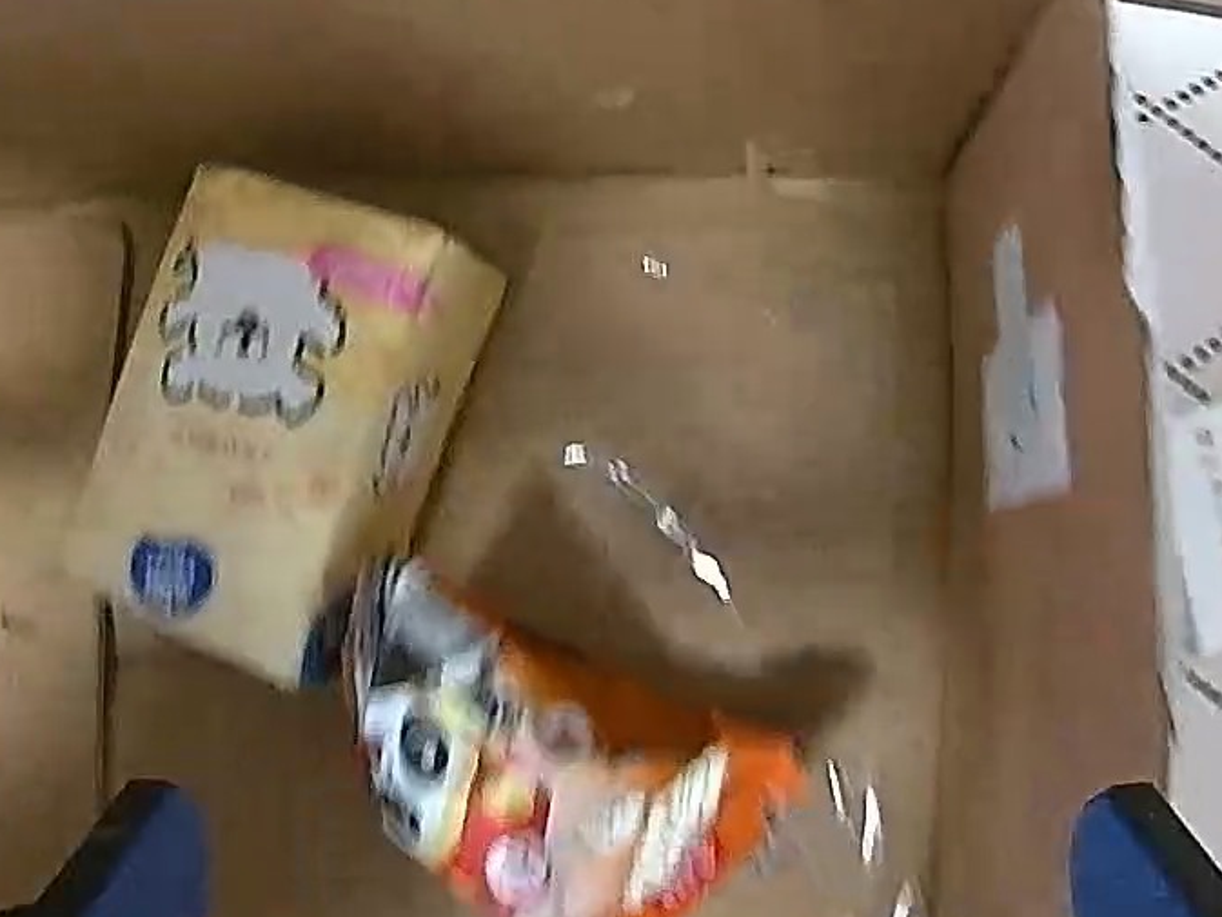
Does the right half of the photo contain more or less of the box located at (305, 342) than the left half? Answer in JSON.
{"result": "less"}
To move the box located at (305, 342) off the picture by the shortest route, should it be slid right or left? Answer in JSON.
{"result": "left"}
